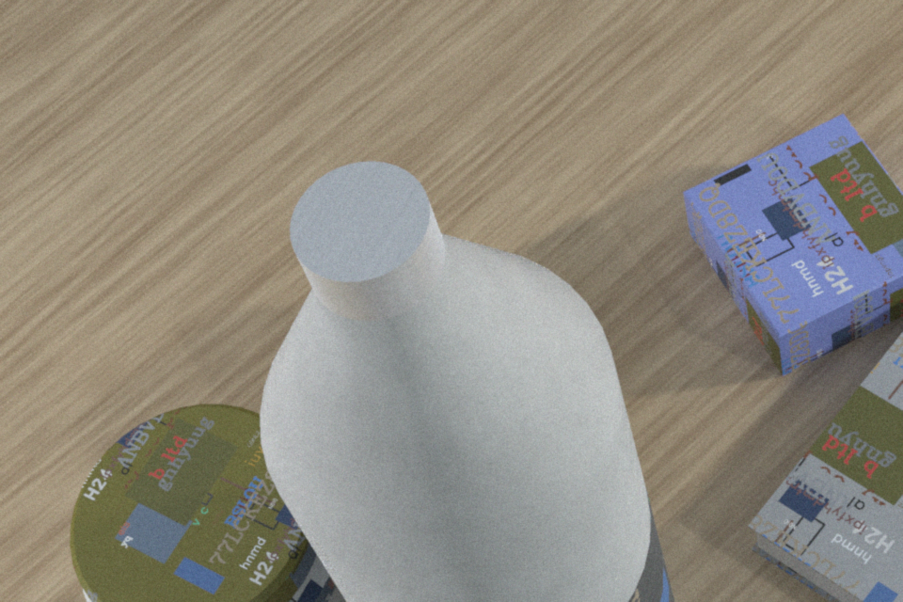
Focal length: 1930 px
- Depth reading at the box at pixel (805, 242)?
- 70.5 centimetres
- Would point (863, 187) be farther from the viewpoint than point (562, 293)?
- Yes
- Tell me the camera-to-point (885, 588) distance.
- 64.1 centimetres
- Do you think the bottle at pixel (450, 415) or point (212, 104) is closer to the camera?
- The bottle at pixel (450, 415)
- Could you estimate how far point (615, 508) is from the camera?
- 47.5 centimetres
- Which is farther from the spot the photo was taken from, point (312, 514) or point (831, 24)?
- Point (831, 24)
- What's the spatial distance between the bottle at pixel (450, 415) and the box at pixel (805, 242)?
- 31.3 centimetres
